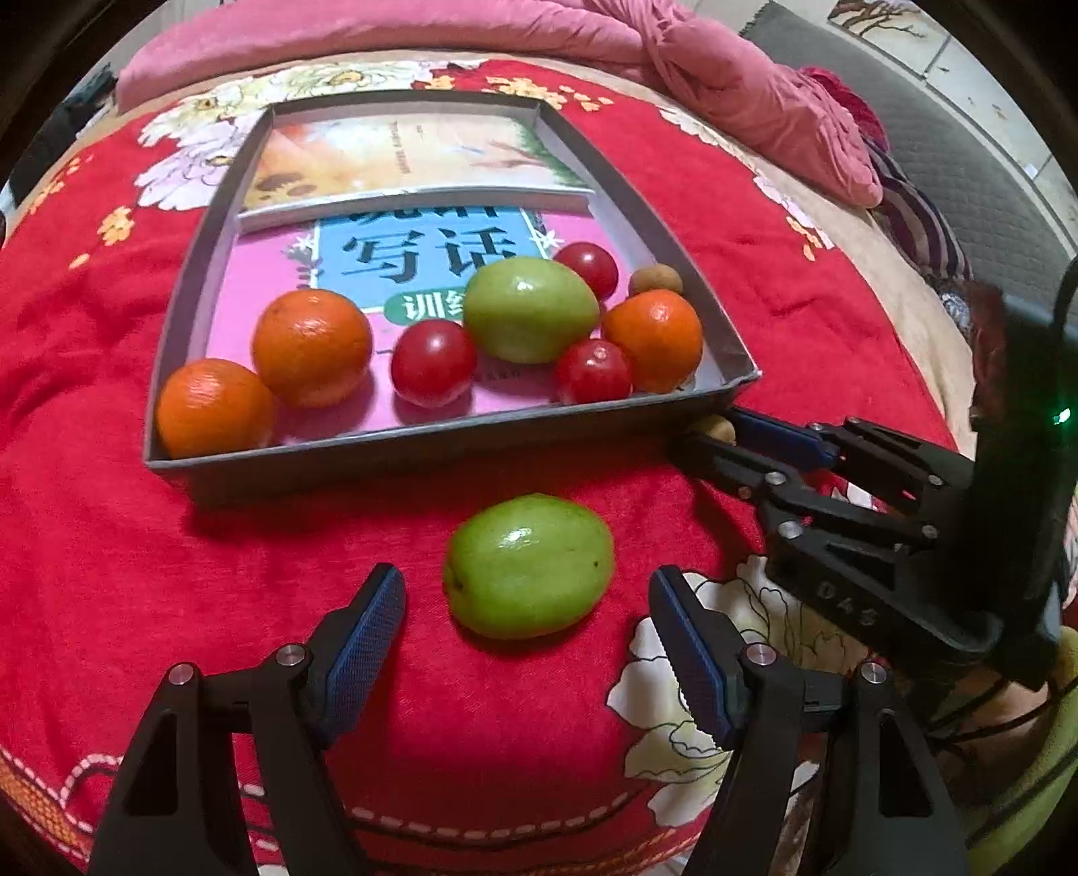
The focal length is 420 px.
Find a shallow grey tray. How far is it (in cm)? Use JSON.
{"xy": [638, 232], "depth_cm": 20.5}
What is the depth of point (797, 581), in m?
0.098
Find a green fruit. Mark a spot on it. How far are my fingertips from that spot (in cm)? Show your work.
Where the fingertips would meet: pixel (530, 569), depth ≈ 13.1 cm
Green fruit: pixel (529, 564), depth ≈ 10.8 cm
Ahead = object depth - fingertip depth = 10.8 - 13.1 = -2.3 cm
Right of the fingertips ≈ 0.0 cm
Down from the fingertips ≈ -0.8 cm
Straight-line distance = √(ahead² + right² + down²) = √((-2.3)² + 0.0² + (-0.8)²) = 2.4 cm
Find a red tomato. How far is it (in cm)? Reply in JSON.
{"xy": [432, 366], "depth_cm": 12.5}
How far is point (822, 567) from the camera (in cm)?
9.0
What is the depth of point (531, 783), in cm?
10.5
